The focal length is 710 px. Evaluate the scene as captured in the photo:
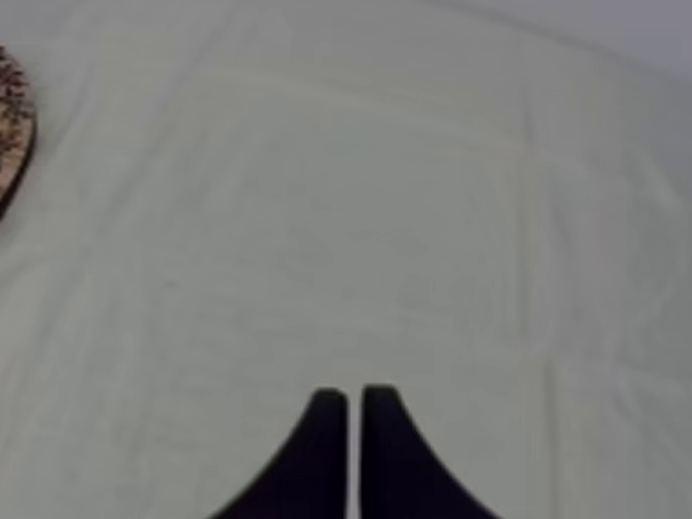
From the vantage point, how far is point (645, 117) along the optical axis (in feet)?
1.790

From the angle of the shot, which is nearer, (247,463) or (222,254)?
(247,463)

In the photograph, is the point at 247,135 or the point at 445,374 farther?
the point at 247,135

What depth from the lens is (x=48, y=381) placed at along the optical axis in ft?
0.954

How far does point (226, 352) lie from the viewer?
32.0 cm

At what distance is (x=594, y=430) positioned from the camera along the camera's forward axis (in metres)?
0.323

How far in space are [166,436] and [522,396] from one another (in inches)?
6.63

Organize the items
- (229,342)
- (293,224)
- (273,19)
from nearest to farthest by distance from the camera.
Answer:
(229,342)
(293,224)
(273,19)

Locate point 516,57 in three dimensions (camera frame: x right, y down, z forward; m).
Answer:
(0.142, -0.171, 0.564)

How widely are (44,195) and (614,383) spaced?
0.327 meters

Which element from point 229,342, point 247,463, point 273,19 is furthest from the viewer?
point 273,19

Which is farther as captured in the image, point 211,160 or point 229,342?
point 211,160

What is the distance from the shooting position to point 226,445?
0.931ft

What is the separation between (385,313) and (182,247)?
110mm

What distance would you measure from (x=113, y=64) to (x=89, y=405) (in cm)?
27.3

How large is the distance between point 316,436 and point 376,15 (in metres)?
0.529

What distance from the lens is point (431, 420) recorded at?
314 mm

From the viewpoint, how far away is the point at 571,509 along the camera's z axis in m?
0.290

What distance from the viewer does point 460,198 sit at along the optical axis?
42.6cm

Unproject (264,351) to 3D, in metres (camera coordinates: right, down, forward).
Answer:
(-0.038, 0.042, 0.323)

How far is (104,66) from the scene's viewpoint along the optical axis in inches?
18.14

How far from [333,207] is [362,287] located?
0.195 ft

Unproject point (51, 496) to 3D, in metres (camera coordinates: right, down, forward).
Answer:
(-0.119, 0.094, 0.254)
